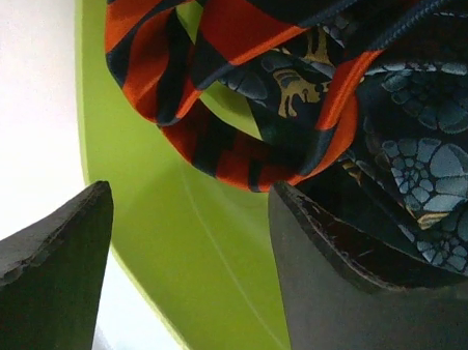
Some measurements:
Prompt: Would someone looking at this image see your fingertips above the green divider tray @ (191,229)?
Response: Yep.

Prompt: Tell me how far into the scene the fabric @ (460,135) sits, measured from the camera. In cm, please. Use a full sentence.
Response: The range from the camera to the fabric is 15.1 cm.

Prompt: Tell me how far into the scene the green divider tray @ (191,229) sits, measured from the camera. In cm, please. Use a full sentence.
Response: The range from the camera to the green divider tray is 28.5 cm.

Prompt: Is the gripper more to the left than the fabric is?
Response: Yep.

